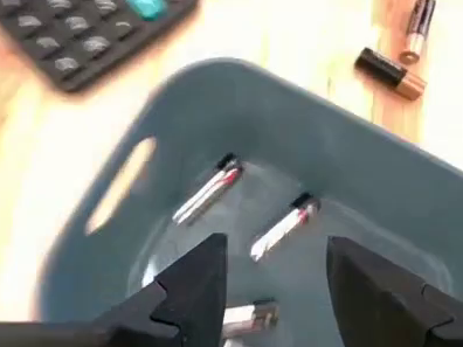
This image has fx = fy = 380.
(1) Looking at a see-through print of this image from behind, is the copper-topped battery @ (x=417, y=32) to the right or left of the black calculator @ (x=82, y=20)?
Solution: Left.
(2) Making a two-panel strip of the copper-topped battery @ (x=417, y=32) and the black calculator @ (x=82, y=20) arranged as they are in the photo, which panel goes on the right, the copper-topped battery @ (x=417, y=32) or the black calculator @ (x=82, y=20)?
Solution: The copper-topped battery.
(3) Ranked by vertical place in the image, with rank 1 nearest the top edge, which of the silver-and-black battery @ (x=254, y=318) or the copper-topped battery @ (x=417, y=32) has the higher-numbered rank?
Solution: The silver-and-black battery.
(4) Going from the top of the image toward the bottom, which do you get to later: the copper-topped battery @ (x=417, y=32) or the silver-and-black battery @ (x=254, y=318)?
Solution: The silver-and-black battery.
